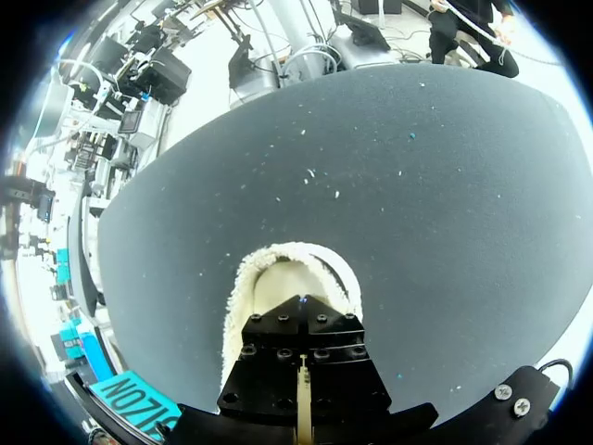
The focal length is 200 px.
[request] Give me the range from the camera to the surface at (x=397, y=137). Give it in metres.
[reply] 0.13 m
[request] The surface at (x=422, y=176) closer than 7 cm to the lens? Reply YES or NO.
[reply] NO
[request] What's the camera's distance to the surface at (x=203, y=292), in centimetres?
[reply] 16 cm
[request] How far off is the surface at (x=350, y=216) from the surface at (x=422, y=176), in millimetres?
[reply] 64 mm
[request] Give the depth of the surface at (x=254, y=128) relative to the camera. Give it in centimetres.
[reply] 16 cm
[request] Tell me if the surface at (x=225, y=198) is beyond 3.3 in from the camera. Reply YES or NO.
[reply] YES
